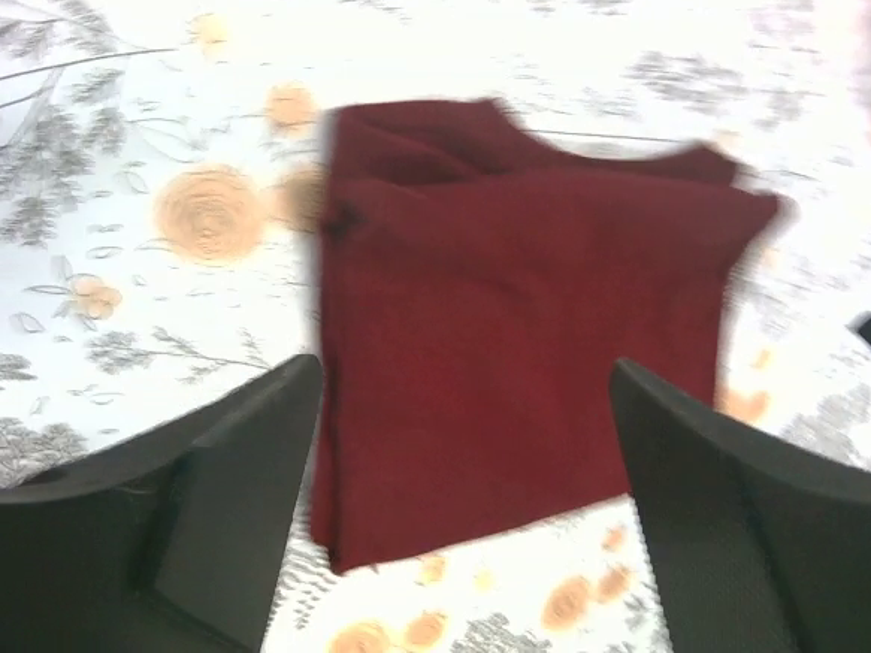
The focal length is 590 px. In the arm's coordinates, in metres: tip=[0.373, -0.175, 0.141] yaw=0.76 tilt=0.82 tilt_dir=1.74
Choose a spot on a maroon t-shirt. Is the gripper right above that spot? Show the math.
Maroon t-shirt: pixel (508, 325)
Spot straight below the gripper: (319, 288)
Error right in the picture ≈ 0.085 m
Error up in the picture ≈ -0.023 m
Picture right, in the arm's axes = (cos(yaw), sin(yaw)) = (cos(0.76), sin(0.76)) = (0.725, 0.689)
Picture up, in the arm's axes = (-sin(yaw), cos(yaw)) = (-0.689, 0.725)
Move = error right × picture right + error up × picture up = 0.085 × (0.725, 0.689) + (-0.023) × (-0.689, 0.725) = (0.077, 0.042) m
New position = tip + move = (0.373, -0.175) + (0.077, 0.042) = (0.450, -0.133) m
Length of the move = √(0.077² + 0.042²) = 0.088 m
Lined up (within 0.02 m)? 0.088 ≥ 0.02, so no
